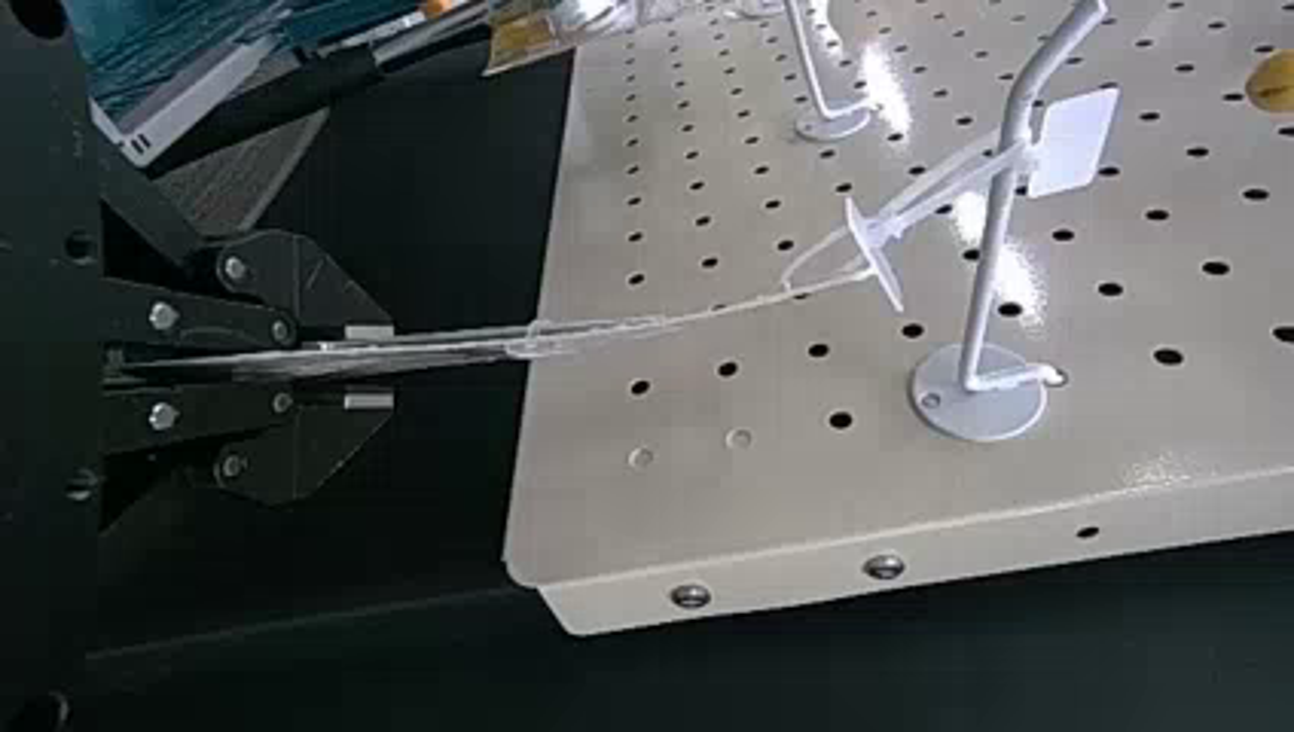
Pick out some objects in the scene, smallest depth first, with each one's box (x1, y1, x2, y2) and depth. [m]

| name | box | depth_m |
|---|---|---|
| white plastic tag | [1028, 88, 1120, 198] | 0.129 |
| white metal hook | [909, 0, 1108, 442] | 0.181 |
| white perforated metal board | [507, 0, 1294, 634] | 0.190 |
| white metal hook | [729, 0, 870, 140] | 0.309 |

